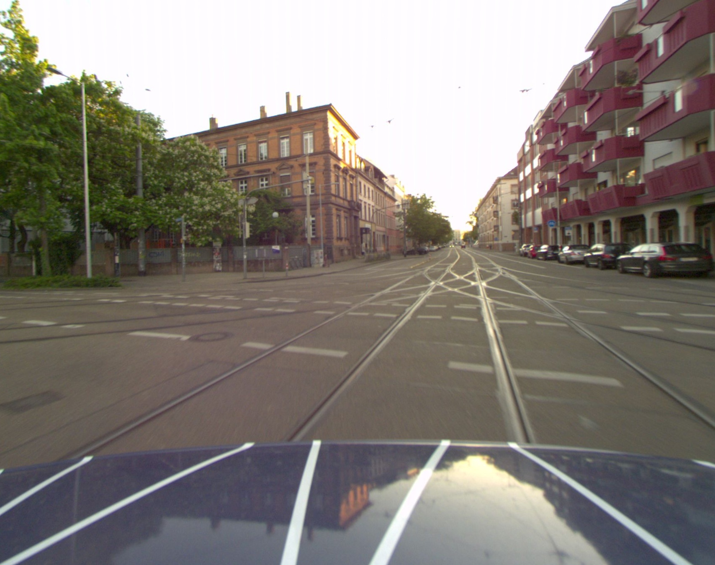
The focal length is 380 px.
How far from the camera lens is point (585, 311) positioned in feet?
32.5

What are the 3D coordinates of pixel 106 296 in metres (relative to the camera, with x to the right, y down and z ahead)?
(-10.24, 0.59, 14.52)

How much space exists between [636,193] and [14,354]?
90.2 feet

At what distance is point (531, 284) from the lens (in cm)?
1603

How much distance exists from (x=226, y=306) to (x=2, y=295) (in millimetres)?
13121

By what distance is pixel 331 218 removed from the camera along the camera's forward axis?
36.9 m

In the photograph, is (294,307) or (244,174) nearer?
(294,307)

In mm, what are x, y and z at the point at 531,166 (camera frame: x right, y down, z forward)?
(23691, -16225, 54606)

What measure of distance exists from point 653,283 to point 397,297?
993 cm

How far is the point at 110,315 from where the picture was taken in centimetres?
968

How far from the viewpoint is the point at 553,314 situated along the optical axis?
9.58 m

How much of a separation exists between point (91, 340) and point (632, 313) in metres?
11.7

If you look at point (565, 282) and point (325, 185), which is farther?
point (325, 185)

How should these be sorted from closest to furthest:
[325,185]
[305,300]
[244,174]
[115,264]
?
1. [305,300]
2. [115,264]
3. [325,185]
4. [244,174]

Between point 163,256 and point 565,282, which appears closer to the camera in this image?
point 565,282

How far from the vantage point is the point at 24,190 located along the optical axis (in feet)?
59.9

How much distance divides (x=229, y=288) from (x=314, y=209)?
2097 centimetres

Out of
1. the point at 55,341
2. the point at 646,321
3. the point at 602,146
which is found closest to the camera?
the point at 55,341

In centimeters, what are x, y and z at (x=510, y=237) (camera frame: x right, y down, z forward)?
(3097, -966, 8262)

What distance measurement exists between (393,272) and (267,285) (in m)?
8.37

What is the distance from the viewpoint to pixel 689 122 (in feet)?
53.6

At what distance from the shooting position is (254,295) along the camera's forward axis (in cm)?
1381

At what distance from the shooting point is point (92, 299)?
1371cm
